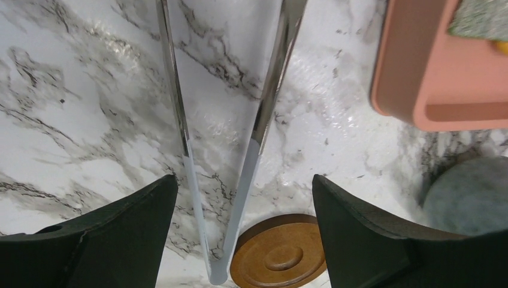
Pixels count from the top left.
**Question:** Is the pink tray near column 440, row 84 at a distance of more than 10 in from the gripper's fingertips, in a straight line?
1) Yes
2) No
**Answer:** 2) No

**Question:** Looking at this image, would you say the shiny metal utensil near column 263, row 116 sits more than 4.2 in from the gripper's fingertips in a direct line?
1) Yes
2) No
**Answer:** 2) No

